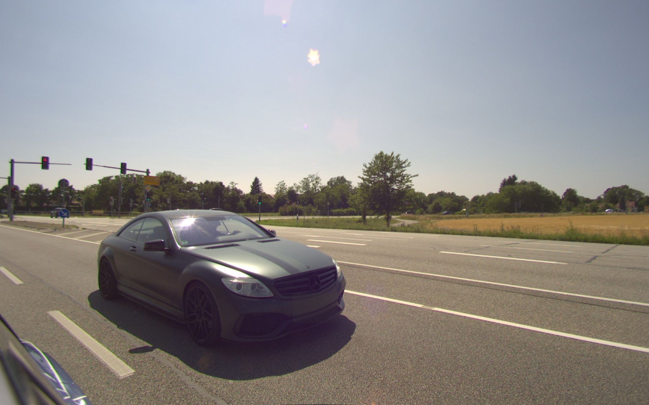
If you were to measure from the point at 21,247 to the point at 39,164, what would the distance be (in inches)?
1222

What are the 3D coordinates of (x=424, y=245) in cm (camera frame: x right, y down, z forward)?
(374, 152, 1203)

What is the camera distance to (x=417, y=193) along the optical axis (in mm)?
32366

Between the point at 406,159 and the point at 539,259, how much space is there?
2491 cm

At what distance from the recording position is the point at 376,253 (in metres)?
9.76

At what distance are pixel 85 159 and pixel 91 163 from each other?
2.43ft

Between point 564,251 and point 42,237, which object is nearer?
point 564,251

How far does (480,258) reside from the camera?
857 cm

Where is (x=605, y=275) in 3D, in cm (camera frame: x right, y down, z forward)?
(553, 140, 652)

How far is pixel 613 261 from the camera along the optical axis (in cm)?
804

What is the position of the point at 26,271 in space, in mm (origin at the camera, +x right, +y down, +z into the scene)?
(-6964, 1620, 8017)

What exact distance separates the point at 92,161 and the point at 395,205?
34.7 metres

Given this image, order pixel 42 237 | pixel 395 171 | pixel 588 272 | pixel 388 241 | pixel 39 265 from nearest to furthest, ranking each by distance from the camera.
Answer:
1. pixel 588 272
2. pixel 39 265
3. pixel 388 241
4. pixel 42 237
5. pixel 395 171

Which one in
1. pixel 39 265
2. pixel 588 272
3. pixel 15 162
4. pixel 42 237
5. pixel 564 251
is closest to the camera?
pixel 588 272

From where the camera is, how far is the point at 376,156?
32549mm

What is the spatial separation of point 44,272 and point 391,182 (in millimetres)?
28913

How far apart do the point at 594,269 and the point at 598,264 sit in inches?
26.3

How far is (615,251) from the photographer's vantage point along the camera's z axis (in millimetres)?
10858

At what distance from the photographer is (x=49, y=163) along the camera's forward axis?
37.3 m

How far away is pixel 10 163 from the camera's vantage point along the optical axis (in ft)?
115

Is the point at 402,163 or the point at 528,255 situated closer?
the point at 528,255

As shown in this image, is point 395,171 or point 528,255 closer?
point 528,255

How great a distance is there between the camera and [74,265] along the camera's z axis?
8797 mm
